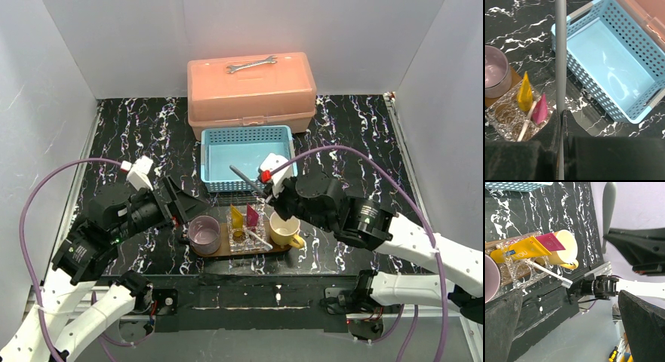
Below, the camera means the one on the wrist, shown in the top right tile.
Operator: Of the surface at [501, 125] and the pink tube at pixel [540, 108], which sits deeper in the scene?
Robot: The surface at [501, 125], by depth.
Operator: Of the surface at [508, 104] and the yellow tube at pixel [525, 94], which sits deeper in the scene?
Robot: The surface at [508, 104], by depth.
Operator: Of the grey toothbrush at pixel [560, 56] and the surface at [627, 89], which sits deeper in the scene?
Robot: The surface at [627, 89], by depth.
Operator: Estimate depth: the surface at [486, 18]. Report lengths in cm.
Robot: 43.2 centimeters from the camera.
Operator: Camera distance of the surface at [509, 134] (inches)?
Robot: It's roughly 10.7 inches from the lens.
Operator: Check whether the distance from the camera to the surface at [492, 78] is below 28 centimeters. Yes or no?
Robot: no
